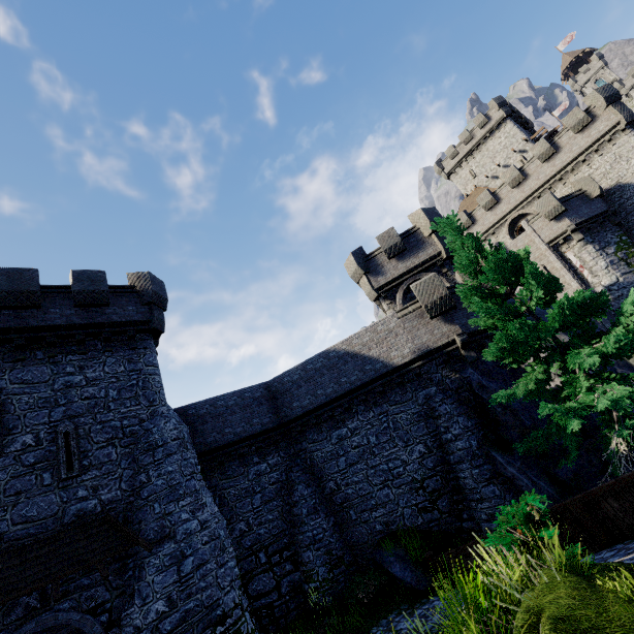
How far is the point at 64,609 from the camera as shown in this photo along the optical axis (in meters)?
10.1

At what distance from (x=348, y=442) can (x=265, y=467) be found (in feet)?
14.9

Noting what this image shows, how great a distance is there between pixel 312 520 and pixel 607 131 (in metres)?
37.0

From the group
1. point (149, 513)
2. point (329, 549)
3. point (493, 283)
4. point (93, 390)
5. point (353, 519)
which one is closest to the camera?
point (493, 283)

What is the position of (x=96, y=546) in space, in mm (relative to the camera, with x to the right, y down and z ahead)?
(-7245, 7566, 10704)

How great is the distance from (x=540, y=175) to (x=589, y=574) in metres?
36.1

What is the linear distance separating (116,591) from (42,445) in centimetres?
566

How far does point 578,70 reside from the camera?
258ft

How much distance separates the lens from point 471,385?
1511 centimetres

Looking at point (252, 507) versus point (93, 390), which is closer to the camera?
point (93, 390)

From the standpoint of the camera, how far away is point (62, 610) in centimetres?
1006

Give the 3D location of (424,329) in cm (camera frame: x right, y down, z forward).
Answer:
(530, 65, 1628)

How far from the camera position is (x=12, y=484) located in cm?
1096

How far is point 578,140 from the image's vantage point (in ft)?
96.3

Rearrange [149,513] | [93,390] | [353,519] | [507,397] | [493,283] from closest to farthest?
[507,397]
[493,283]
[149,513]
[93,390]
[353,519]

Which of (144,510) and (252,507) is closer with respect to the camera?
(144,510)

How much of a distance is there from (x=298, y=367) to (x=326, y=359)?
5.66 feet

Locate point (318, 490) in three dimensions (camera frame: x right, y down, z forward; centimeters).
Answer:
(9, 886, 1674)

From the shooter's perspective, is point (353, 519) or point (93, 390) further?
point (353, 519)

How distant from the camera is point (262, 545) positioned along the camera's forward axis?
15.5 m

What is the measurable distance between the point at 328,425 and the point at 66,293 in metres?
14.1

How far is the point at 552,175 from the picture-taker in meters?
30.9

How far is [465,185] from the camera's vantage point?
49.6m
